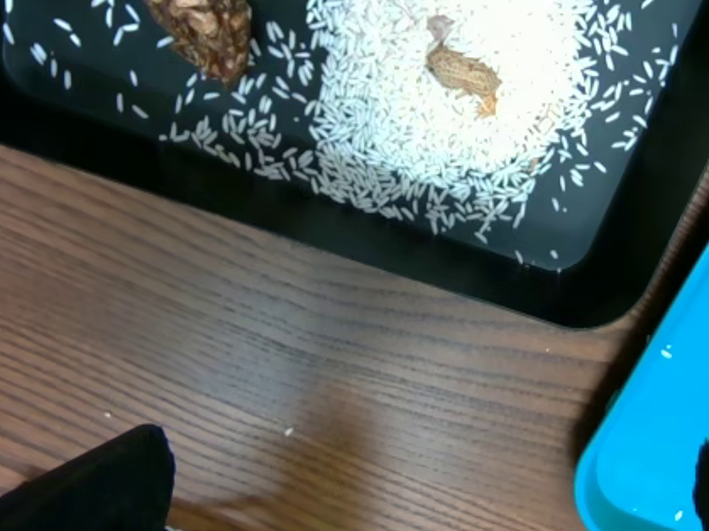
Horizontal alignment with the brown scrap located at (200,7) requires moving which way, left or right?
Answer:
left
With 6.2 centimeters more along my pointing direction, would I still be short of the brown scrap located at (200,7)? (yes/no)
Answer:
yes
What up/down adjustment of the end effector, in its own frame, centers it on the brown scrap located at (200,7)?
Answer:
up: 6.8 centimeters
